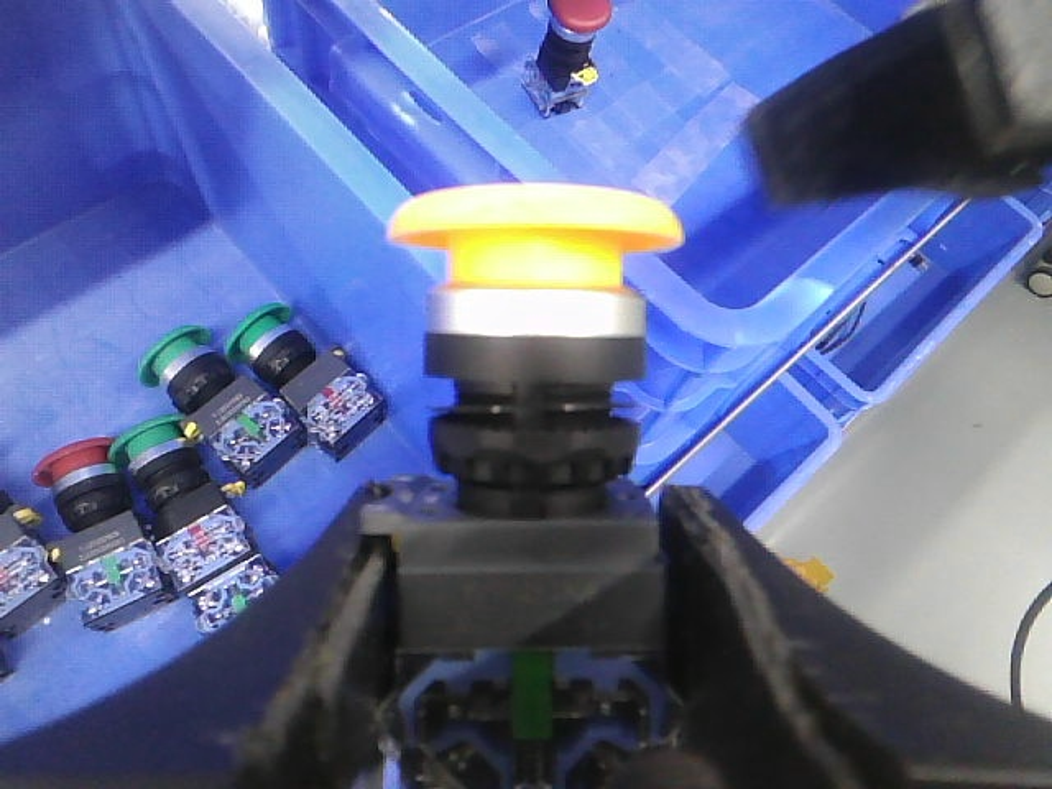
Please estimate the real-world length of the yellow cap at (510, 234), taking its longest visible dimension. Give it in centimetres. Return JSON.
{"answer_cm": 3.2}

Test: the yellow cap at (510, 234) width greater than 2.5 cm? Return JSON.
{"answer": false}

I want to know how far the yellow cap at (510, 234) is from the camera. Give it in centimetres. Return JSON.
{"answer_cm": 8.5}

